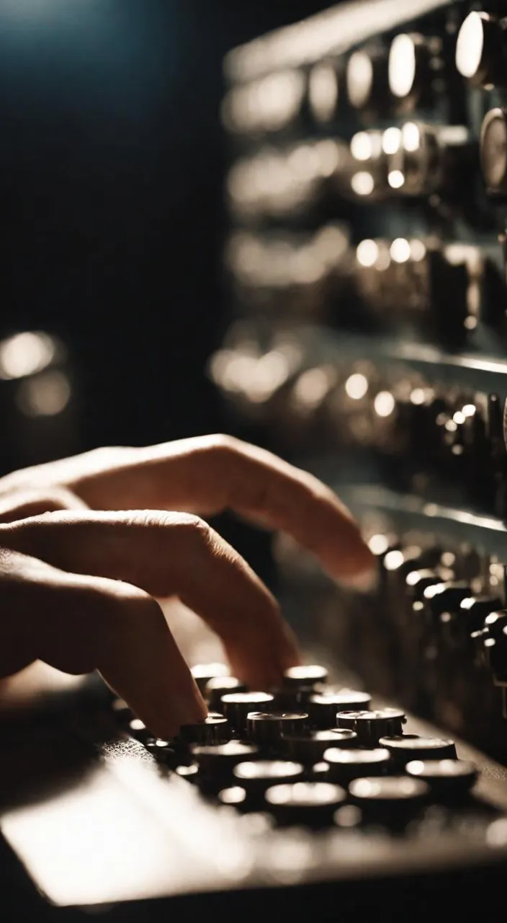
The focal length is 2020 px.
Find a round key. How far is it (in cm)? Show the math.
Position in the image: (305, 802)
Opposite edges: (266, 803), (344, 800)
Apparent size = sqrt((344 - 266)^2 + (803 - 800)^2) = 78 px
True size: about 1.5 cm
Depth = focal length * true size / apparent size = 2020 * 1.5 / 78 = 38.8 cm
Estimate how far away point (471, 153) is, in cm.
50.5
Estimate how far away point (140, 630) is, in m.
0.44
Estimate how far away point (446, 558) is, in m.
0.53
